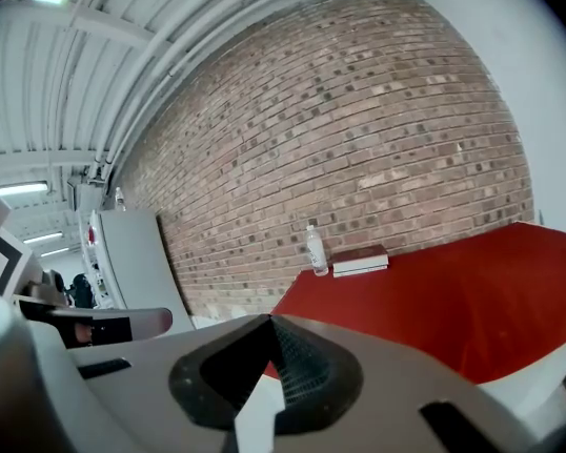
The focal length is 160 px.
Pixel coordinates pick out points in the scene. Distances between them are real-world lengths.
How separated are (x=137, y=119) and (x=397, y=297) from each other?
2.316 meters

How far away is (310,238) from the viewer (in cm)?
67.1

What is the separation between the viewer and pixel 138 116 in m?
1.063

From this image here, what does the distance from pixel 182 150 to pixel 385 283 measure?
150.2 centimetres

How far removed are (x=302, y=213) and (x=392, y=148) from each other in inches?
20.44

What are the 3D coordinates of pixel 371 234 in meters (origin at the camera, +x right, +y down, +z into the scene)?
(0.409, 0.034, 0.690)

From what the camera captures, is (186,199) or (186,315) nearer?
(186,199)

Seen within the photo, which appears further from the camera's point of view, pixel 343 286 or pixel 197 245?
pixel 197 245

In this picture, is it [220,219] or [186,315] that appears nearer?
[220,219]

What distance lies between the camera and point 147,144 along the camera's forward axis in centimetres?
128.8

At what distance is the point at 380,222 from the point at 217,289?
116.8 centimetres

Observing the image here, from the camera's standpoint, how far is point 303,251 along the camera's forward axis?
32.41 inches

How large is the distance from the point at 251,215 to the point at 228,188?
23.8 cm

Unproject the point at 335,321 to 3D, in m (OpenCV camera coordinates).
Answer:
(0.131, 0.227, 0.343)

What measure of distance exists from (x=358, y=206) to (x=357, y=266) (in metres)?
0.276

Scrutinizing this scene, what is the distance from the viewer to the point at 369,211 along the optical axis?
2.242 ft

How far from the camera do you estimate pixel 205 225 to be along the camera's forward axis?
1.065 metres

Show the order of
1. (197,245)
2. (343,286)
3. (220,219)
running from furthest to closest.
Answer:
1. (197,245)
2. (220,219)
3. (343,286)

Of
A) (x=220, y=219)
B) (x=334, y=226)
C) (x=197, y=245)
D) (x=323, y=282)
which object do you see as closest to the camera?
(x=323, y=282)

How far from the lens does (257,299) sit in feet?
3.212

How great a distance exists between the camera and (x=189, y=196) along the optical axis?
1089mm

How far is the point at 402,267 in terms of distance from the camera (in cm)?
50.4

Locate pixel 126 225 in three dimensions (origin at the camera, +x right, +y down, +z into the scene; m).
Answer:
(-1.275, -0.033, 0.962)
